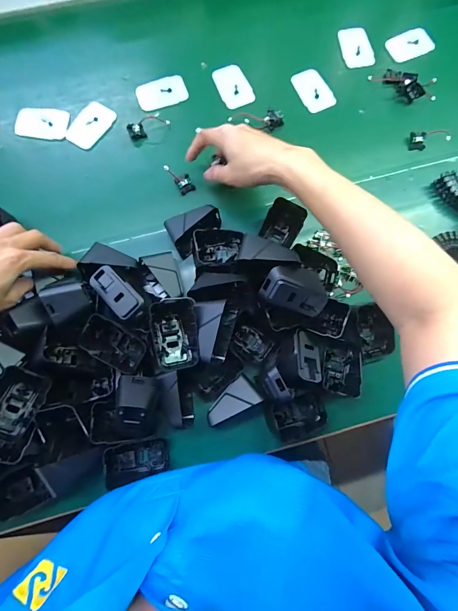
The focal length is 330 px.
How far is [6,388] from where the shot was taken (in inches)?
12.94

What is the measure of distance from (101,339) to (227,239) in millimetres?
192

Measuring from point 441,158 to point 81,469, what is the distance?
0.611 m

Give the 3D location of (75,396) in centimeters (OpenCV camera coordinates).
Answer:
(-16.8, 9.9, 36.4)

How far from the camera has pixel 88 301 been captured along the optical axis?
14.26 inches

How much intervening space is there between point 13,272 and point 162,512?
252 mm

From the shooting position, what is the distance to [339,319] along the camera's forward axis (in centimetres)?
38.3

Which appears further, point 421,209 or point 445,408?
point 421,209

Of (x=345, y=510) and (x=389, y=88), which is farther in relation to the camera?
(x=389, y=88)

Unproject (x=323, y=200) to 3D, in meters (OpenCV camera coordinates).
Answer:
(0.086, -0.096, 0.303)

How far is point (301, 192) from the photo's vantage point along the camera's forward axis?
0.314 meters

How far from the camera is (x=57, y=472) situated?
1.118 feet

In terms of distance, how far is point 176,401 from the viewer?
0.356 m

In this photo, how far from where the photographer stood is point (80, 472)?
35.1cm

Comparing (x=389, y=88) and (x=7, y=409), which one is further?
(x=389, y=88)

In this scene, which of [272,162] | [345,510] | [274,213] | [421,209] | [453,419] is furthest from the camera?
[421,209]

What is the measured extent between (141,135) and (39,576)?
1.590 feet

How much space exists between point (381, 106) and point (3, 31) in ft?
2.032

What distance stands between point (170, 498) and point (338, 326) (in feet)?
0.822

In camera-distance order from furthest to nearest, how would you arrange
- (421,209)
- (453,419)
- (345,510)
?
1. (421,209)
2. (345,510)
3. (453,419)

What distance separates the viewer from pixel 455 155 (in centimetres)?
47.4

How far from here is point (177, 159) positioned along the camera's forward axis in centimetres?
47.2

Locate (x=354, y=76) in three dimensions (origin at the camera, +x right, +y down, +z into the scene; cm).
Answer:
(19.0, -34.6, 50.1)
